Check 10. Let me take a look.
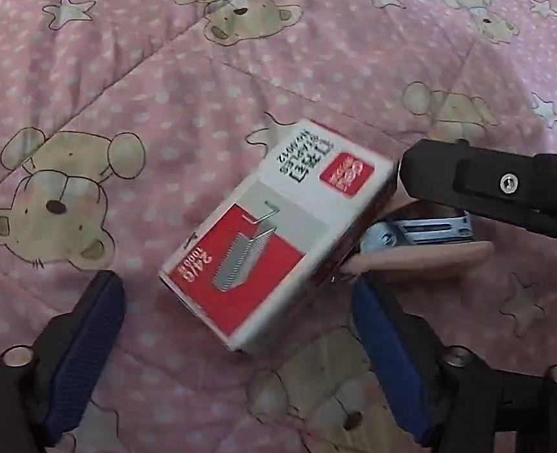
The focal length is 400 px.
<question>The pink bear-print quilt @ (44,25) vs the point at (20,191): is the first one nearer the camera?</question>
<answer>No</answer>
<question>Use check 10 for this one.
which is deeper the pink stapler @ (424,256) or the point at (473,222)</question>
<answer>The point at (473,222)</answer>
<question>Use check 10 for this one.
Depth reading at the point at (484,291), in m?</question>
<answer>0.147 m</answer>
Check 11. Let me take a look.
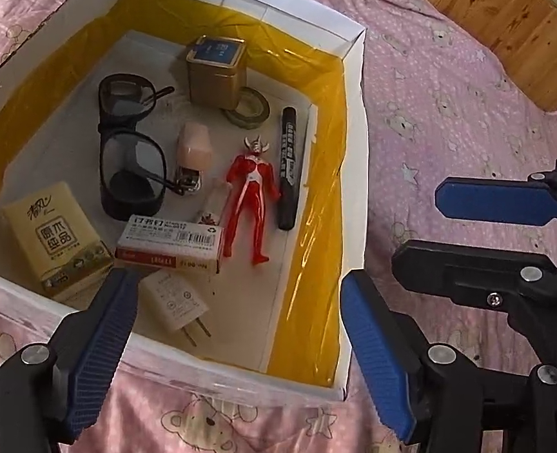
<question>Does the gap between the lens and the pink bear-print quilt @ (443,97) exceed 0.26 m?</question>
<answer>Yes</answer>
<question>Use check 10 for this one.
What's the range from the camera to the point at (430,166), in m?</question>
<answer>0.116 m</answer>
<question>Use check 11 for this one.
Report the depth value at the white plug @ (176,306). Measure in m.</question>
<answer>0.255 m</answer>
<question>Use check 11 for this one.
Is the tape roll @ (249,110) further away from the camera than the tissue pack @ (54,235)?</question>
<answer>Yes</answer>
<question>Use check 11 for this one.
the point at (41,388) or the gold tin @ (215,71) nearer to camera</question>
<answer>The point at (41,388)</answer>
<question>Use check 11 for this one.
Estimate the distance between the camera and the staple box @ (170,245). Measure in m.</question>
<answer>0.256 m</answer>
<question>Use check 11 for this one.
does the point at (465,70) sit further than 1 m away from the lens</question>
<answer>No</answer>
